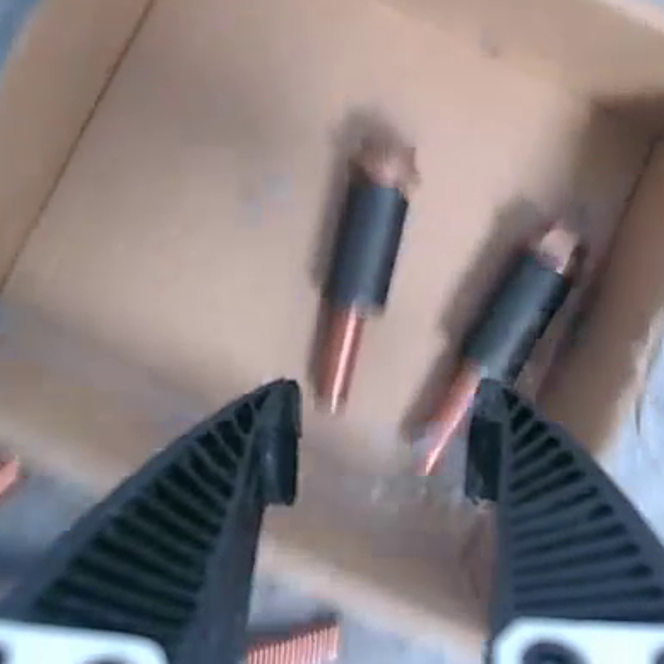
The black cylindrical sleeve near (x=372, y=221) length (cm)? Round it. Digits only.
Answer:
3
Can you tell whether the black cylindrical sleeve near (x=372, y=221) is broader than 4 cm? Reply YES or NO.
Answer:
NO
